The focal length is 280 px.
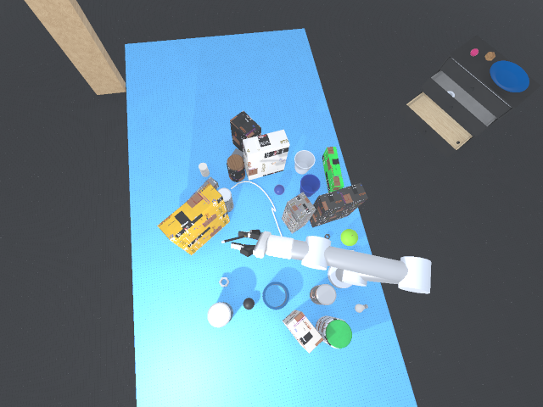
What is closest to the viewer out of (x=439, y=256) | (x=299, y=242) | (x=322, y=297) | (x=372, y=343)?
(x=299, y=242)

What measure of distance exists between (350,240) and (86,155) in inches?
75.74

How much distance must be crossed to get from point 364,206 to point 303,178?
1053 millimetres

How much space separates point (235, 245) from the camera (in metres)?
0.809

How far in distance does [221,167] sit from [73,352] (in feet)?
4.667

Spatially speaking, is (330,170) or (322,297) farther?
(330,170)

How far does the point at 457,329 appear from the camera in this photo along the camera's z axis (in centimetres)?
175.9

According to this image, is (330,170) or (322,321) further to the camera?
(330,170)

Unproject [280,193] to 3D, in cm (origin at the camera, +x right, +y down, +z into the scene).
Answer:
(3.5, -3.9, 110.9)

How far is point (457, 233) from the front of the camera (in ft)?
6.447

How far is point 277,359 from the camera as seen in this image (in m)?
0.947

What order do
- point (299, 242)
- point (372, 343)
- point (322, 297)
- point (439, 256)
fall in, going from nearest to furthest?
point (299, 242) → point (322, 297) → point (372, 343) → point (439, 256)

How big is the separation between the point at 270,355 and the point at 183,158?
32.18 inches

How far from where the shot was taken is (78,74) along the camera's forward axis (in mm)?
2206

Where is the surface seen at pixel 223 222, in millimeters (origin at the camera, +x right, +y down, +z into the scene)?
(-177, 70, 1034)

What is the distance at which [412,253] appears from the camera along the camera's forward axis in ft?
6.228

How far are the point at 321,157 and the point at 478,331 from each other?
1.583 meters

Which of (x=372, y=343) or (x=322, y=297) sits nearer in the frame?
(x=322, y=297)

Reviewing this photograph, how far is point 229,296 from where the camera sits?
3.288ft

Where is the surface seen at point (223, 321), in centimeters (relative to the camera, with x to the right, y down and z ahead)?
(-14.9, 36.9, 87.3)

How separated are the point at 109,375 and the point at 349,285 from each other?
1.476 m

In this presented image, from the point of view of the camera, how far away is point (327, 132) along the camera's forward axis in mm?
1248

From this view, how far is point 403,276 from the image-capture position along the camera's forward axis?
2.403 feet
